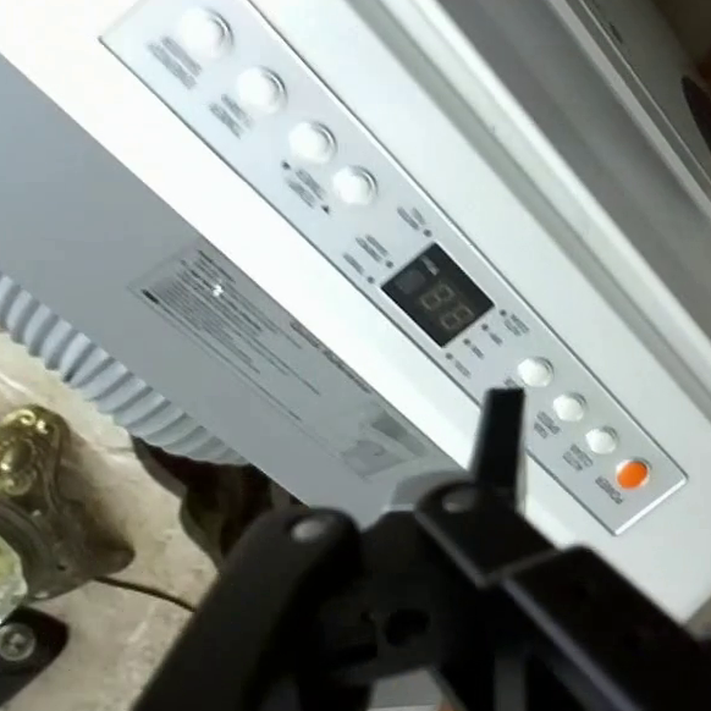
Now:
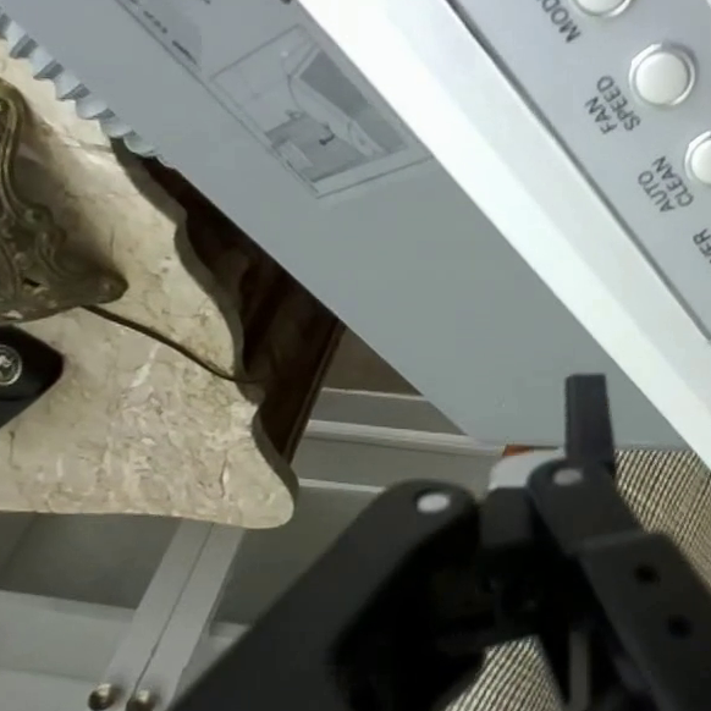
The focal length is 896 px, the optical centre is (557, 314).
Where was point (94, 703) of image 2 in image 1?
out of view
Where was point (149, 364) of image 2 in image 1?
[147, 620]
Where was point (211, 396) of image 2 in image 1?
hidden
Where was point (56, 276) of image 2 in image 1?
[81, 556]
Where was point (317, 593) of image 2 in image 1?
on the gripper
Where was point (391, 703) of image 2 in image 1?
on the gripper
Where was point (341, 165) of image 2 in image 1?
[386, 465]
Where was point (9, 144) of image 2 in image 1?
[53, 458]
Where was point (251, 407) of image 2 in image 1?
hidden
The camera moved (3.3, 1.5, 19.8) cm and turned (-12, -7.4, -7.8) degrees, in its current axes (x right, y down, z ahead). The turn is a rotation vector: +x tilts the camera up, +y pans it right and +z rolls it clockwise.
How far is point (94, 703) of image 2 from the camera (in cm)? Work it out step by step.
In image 1: out of view, so can't triangulate
Estimated depth ≈ 120.9 cm
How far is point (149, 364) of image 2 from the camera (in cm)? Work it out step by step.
In image 1: (147, 620)
Lens distortion: small
Corrected for the turn = (147, 620) rotated by (12, 7.4, 7.8) degrees = (271, 367)
Disparity in x = 271 - 149 = 122 px
Pixels from centre = 271 - 557 = -286 px
Depth = (focal length · move right - pixels from centre · move ahead) / disparity = (896 · 3.3 - (-286) · 19.8) / 122 = (2956.8 - (-5662.8)) / 122 = 8619.6 / 122 = 70.7 cm
